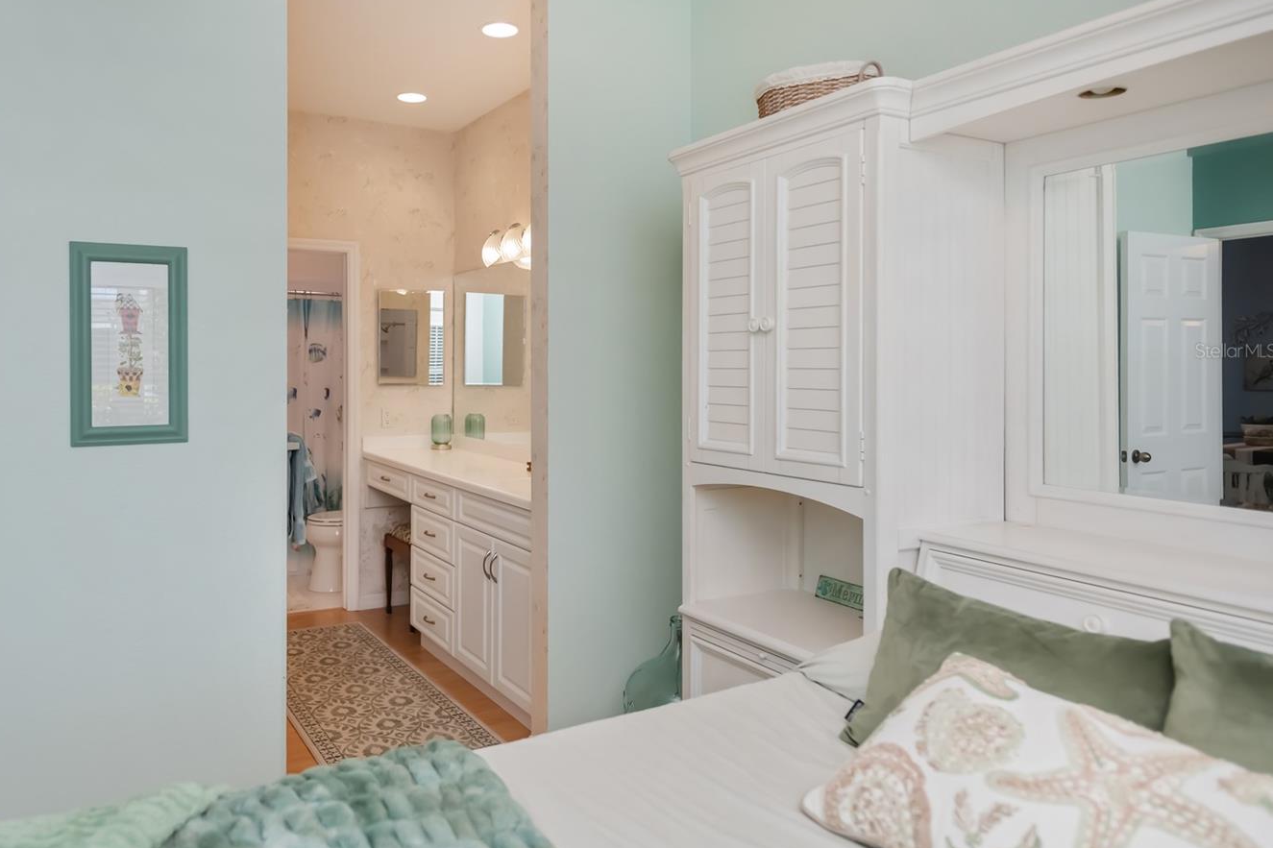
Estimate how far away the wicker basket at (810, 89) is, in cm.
238.9
